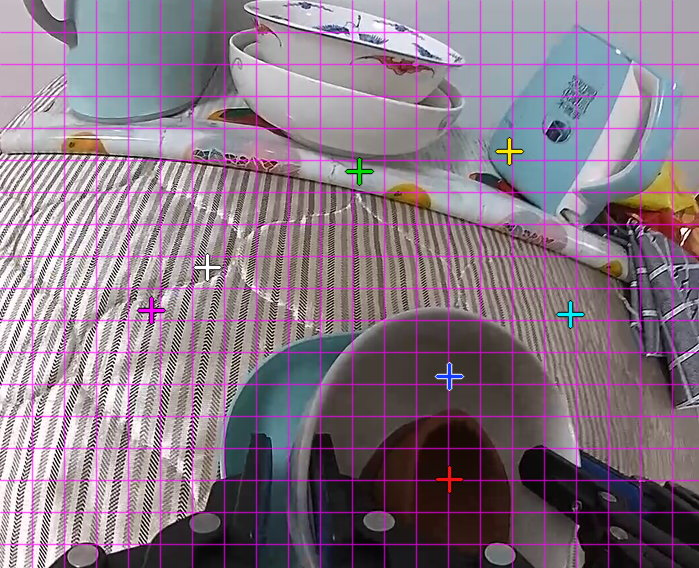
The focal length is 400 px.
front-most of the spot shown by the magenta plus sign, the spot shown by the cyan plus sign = spot shown by the magenta plus sign
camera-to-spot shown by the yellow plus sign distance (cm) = 37.1
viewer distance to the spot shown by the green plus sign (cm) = 28.2
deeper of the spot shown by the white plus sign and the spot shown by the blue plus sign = spot shown by the white plus sign
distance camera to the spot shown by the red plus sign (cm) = 12.2
